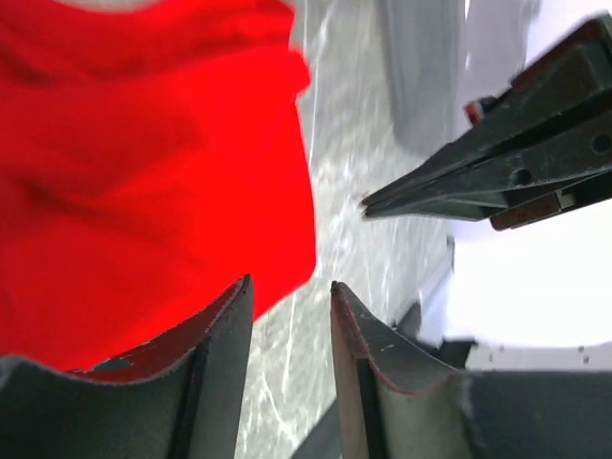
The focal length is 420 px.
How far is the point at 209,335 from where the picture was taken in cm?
9.3

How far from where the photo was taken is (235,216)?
0.952ft

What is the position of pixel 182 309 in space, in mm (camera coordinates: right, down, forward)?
(-77, 50, 260)

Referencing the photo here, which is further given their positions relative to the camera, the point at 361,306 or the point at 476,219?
the point at 476,219

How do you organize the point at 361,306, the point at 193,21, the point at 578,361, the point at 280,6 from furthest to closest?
the point at 578,361 > the point at 280,6 > the point at 193,21 > the point at 361,306

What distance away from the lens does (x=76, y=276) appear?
20.6 cm

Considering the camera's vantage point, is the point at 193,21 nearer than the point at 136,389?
No

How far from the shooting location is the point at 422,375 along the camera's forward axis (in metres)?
0.07

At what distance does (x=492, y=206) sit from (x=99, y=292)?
0.716ft

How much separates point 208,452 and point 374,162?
0.45 m

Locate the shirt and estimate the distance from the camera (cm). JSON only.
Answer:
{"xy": [128, 162], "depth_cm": 21.4}

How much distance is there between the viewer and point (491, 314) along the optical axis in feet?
2.92

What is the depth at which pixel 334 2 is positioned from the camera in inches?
14.96

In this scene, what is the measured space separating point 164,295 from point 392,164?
14.98 inches

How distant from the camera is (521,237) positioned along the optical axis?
773 mm

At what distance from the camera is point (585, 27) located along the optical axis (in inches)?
6.79

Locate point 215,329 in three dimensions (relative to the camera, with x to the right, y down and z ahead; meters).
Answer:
(-0.021, 0.023, 0.096)

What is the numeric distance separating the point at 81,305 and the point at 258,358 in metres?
0.21
